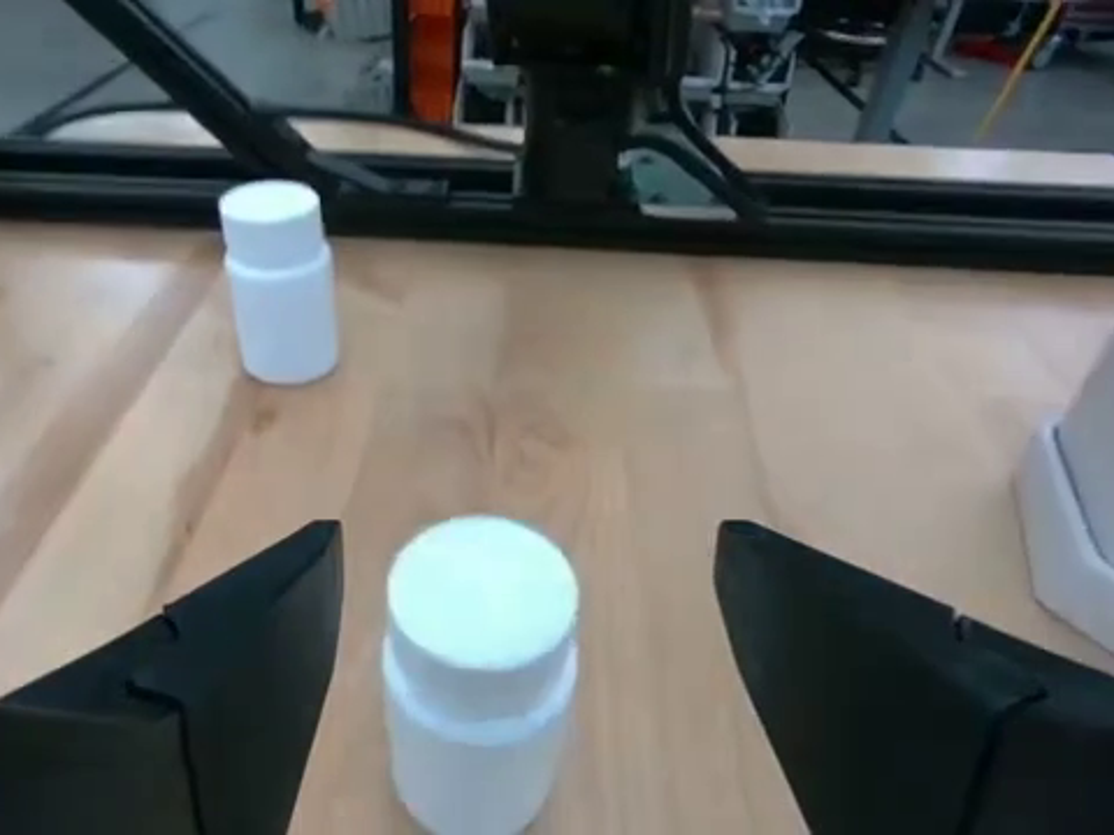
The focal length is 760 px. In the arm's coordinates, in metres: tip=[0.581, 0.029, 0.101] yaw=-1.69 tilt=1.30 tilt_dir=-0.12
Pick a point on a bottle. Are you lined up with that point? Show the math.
Bottle: at (483, 587)
Going straight down, the gripper lands at: (514, 702)
Offset right in the picture ≈ -0.005 m
Offset up in the picture ≈ 0.017 m
Picture right, in the arm's axes = (cos(yaw), sin(yaw)) = (cos(-1.69), sin(-1.69)) = (-0.119, -0.993)
Picture up, in the arm's axes = (-sin(yaw), cos(yaw)) = (0.993, -0.119)
Move = offset right × picture right + offset up × picture up = -0.005 × (-0.119, -0.993) + 0.017 × (0.993, -0.119) = (0.017, 0.003) m
Goal = tip + move = (0.581, 0.029) + (0.017, 0.003) = (0.598, 0.032) m
Length of the move = √(0.017² + 0.003²) = 0.017 m
Lined up (within 0.02 m)? 0.017 < 0.02, so yes
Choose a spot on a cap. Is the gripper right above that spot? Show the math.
Cap: at (272, 207)
Going straight down, the gripper lands at: (514, 702)
Offset right in the picture ≈ -0.075 m
Offset up in the picture ≈ 0.183 m
Picture right, in the arm's axes = (cos(yaw), sin(yaw)) = (cos(-1.69), sin(-1.69)) = (-0.119, -0.993)
Picture up, in the arm's axes = (-sin(yaw), cos(yaw)) = (0.993, -0.119)
Move = offset right × picture right + offset up × picture up = -0.075 × (-0.119, -0.993) + 0.183 × (0.993, -0.119) = (0.191, 0.053) m
Goal = tip + move = (0.581, 0.029) + (0.191, 0.053) = (0.772, 0.082) m
Length of the move = √(0.191² + 0.053²) = 0.198 m
Lined up (within 0.02 m)? 0.198 ≥ 0.02, so no
